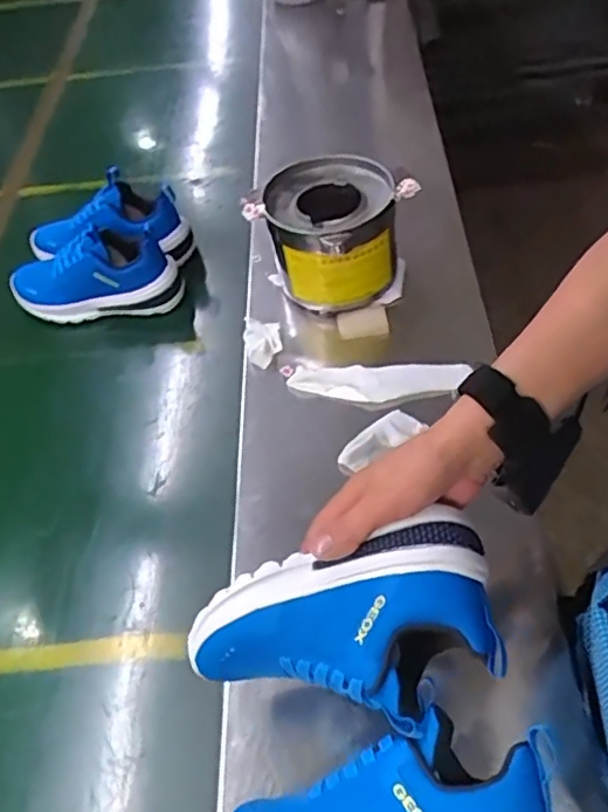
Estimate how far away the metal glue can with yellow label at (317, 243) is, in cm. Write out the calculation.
Edges: (329, 155), (329, 313)
Actual size ≈ 17.6 cm
Size in pixels = 313 − 155 = 158 px
Focal length ≈ 670 px
Distance = focal length × actual size / size in pixels = 670 × 17.6 / 158 = 74.6 cm
